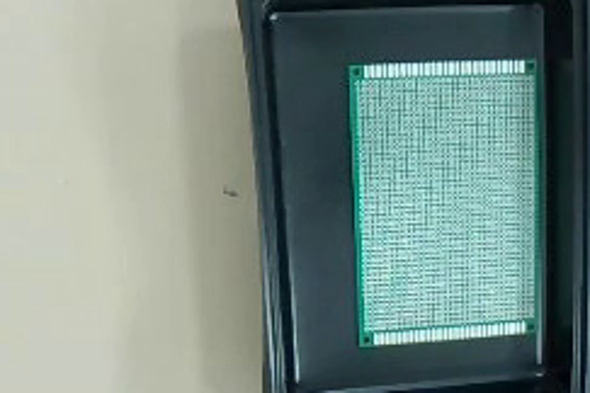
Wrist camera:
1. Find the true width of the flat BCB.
78 mm
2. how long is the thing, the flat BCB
119 mm
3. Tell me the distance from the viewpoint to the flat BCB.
360 mm
